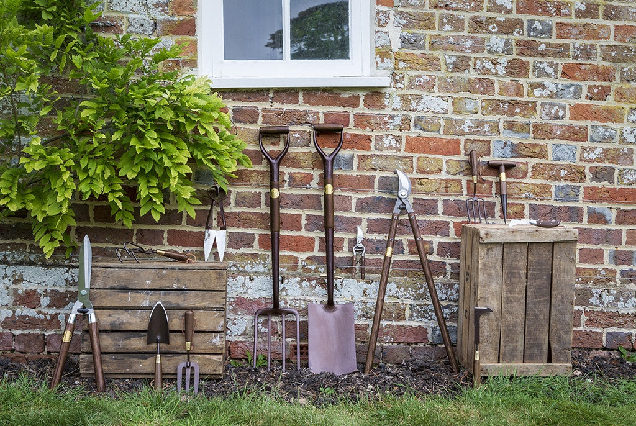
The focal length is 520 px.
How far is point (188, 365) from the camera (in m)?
2.48
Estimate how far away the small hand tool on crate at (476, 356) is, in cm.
255.3
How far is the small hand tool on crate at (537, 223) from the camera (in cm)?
266.0
